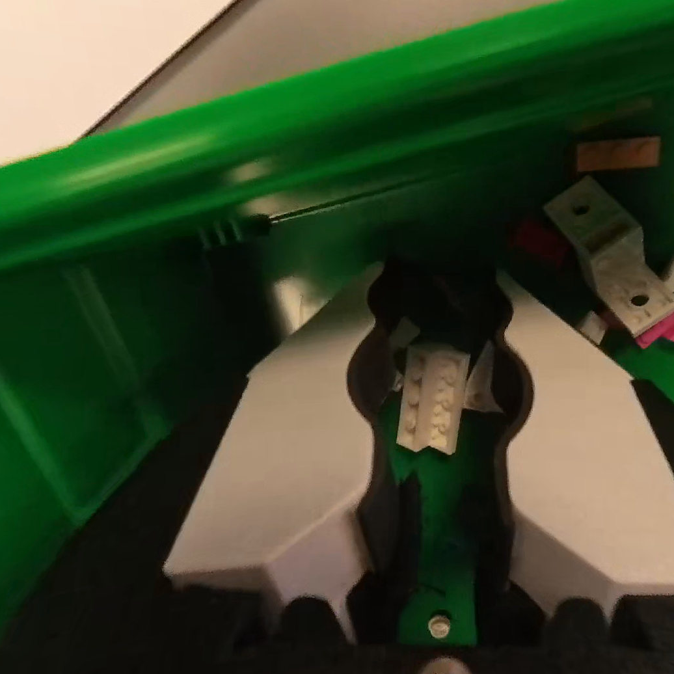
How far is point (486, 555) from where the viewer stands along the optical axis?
6.95 inches

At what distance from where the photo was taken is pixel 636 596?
57 mm

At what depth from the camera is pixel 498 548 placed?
17.3 centimetres

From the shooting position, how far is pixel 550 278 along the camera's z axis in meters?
0.15

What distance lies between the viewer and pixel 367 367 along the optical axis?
102 mm

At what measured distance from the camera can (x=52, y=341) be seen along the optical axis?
0.10 metres

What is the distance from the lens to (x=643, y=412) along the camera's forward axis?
79 millimetres

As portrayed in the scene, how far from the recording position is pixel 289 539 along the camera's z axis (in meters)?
0.07
